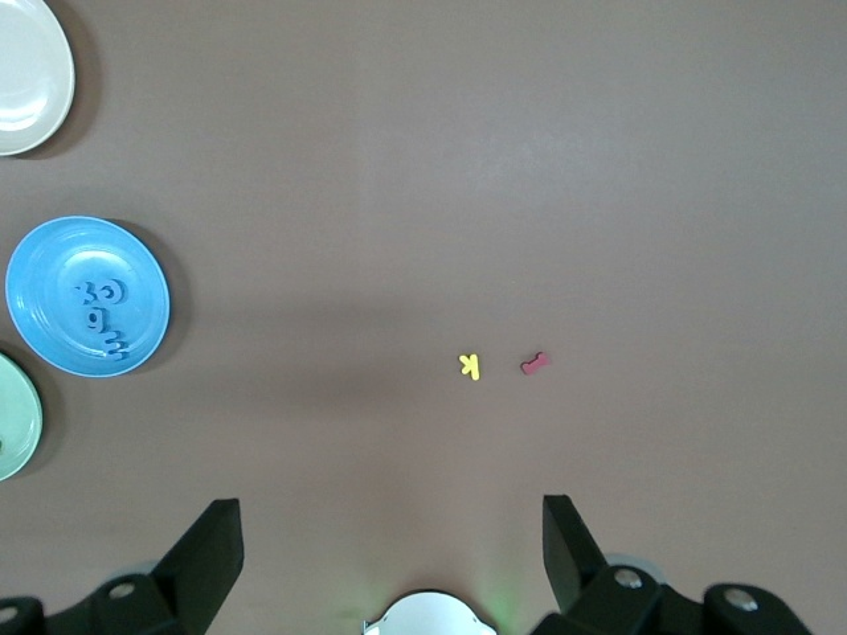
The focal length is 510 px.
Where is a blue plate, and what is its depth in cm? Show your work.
Pixel: (41, 266)
Opposite edges: (88, 217), (88, 376)
Size in the image = 376 − 217 = 159 px
Physical size ≈ 19.7 cm
Depth = focal length × physical size / size in the image = 510 × 19.7 / 159 = 63.2 cm
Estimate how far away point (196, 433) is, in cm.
67.6
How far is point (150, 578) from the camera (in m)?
0.11
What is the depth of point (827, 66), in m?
0.57
